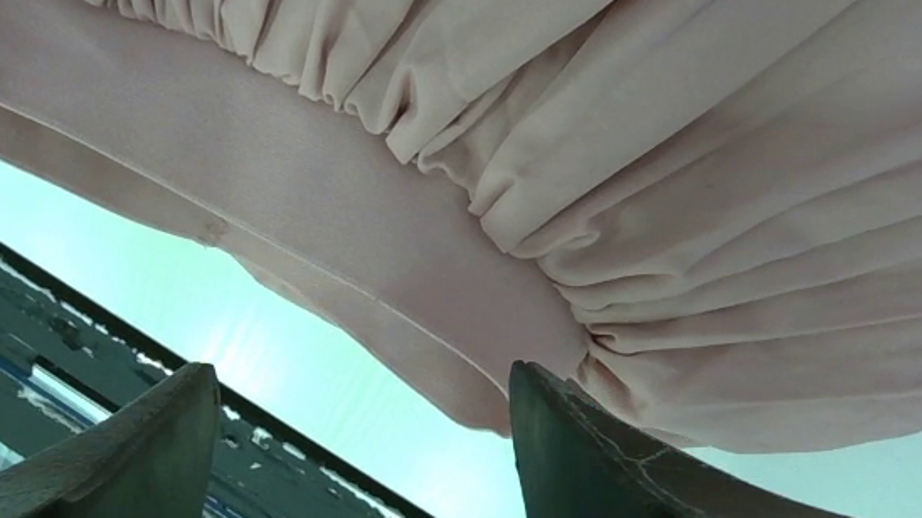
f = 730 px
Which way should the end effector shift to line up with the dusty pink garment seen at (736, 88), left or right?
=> right
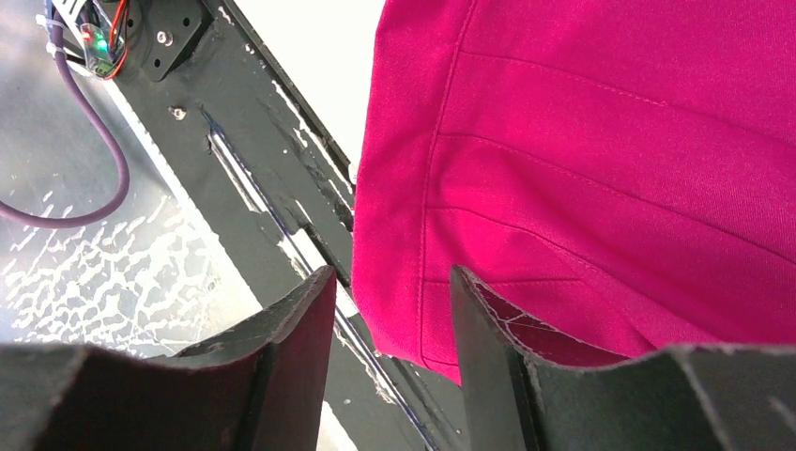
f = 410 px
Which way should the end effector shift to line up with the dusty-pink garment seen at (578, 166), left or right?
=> right
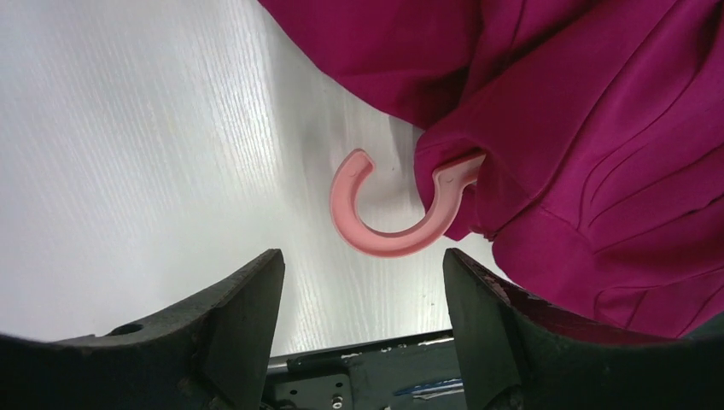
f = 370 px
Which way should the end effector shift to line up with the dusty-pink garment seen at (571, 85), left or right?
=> right
